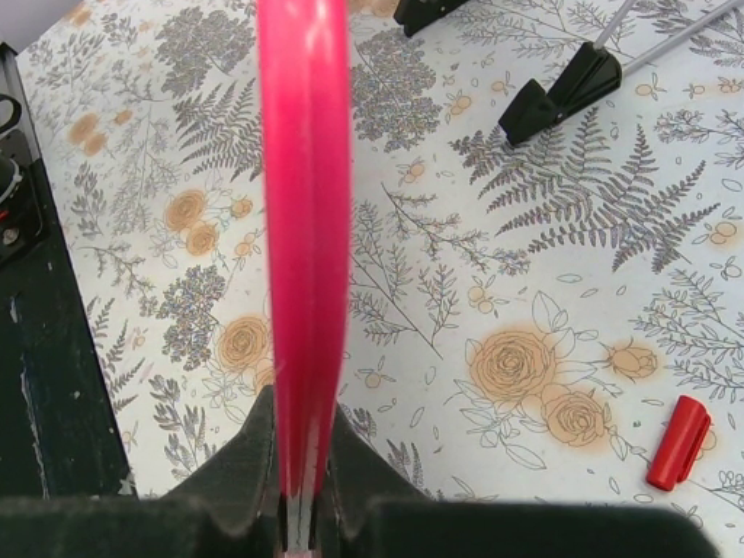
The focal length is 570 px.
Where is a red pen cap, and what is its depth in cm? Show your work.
Pixel: (690, 422)
Endpoints: (662, 489), (698, 402)
Span in pixels = sqrt((698 - 662)**2 + (489 - 402)**2) = 94 px
Real span ~ 4.3 cm
Depth = focal length * real span / span in pixels = 570 * 4.3 / 94 = 26.1 cm
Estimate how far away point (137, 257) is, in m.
0.464
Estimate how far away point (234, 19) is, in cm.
55.6
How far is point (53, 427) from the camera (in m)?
0.423
